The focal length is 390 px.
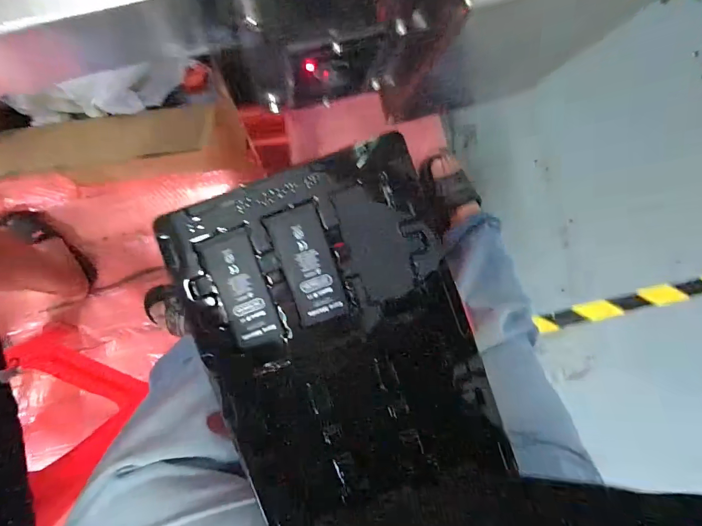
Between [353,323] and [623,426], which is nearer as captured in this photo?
[353,323]

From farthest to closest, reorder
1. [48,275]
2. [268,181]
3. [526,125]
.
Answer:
[526,125]
[48,275]
[268,181]

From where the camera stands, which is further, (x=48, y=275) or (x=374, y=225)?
(x=48, y=275)

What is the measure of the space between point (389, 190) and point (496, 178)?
721 millimetres

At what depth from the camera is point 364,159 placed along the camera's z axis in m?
0.342

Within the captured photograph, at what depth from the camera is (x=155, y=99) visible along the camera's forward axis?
22.39 inches

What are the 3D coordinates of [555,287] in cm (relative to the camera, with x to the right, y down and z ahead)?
(48.6, 6.0, 101.1)

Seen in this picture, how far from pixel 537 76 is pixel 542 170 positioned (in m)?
0.199

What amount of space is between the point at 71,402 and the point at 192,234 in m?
0.870

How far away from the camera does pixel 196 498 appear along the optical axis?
41.8 cm

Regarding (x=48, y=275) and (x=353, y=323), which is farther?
(x=48, y=275)

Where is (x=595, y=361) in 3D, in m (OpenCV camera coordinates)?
(0.576, 0.236, 1.013)

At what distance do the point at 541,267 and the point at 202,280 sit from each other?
897mm

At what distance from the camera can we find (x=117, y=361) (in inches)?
34.61

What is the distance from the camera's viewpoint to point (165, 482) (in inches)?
16.51

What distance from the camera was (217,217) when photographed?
324mm

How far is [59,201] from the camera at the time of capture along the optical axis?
76.7 cm

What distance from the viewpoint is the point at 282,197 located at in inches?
13.06

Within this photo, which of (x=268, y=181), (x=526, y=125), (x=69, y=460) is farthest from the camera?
(x=526, y=125)

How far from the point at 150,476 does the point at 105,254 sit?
2.040ft

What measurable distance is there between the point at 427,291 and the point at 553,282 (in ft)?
2.565

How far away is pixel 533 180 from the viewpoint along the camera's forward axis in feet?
3.121

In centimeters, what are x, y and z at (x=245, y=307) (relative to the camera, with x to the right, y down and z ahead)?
(-9.2, 3.9, 33.3)
